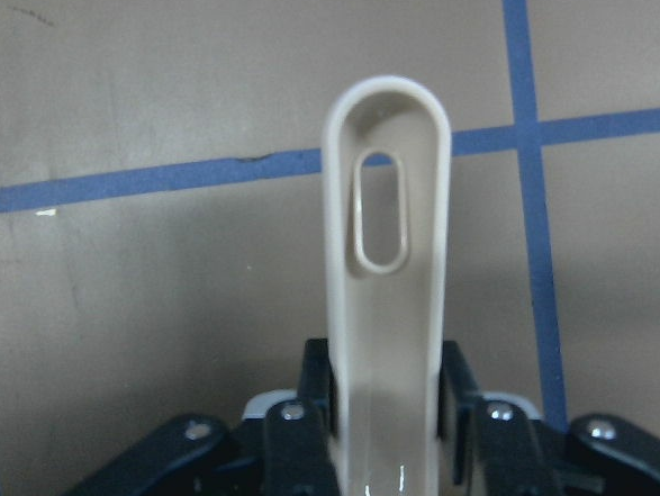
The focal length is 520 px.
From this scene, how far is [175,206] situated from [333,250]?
0.098 metres

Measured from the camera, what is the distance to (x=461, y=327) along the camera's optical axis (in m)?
0.212

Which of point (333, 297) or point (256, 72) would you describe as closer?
point (333, 297)

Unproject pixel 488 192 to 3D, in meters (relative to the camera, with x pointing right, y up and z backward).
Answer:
(0.065, 0.023, -0.212)

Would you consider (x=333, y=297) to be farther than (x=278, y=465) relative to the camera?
Yes

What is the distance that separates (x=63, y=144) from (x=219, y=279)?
8.2 cm

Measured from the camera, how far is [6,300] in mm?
210

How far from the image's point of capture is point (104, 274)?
0.211 m

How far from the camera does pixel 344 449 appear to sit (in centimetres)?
14.5

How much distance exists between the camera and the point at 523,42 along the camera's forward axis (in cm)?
21.1

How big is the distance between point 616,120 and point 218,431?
0.652ft

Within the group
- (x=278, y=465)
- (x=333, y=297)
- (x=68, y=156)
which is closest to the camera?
(x=278, y=465)

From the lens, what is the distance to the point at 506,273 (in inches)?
8.36

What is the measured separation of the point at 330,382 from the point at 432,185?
2.31 inches

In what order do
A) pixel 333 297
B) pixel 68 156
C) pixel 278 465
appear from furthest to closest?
pixel 68 156 → pixel 333 297 → pixel 278 465

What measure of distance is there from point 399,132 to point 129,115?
0.121 meters

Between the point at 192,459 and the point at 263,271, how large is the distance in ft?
0.397

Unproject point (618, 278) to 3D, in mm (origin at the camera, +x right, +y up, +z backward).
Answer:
(120, -13, -213)

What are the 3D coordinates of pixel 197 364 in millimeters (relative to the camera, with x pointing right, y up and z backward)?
(-54, -47, -211)

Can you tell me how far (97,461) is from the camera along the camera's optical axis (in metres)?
0.211

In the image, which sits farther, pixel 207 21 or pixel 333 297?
pixel 207 21

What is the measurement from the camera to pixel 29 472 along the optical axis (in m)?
0.210

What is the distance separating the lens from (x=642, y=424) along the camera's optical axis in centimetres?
21.4
